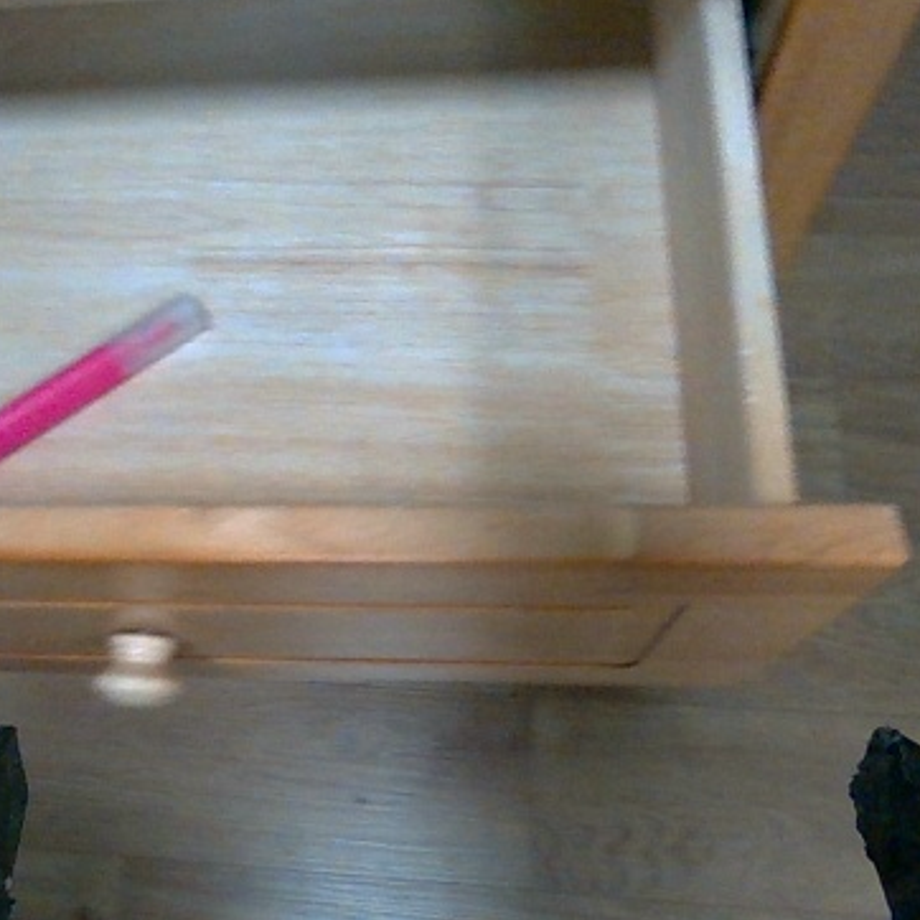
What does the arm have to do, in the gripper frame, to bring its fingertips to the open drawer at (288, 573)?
Left: 2.0 cm; down: 5.9 cm; forward: 12.6 cm.

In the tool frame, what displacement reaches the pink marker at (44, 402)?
Left: 11.3 cm; down: 7.2 cm; forward: 25.7 cm.

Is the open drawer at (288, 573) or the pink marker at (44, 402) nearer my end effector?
The open drawer.

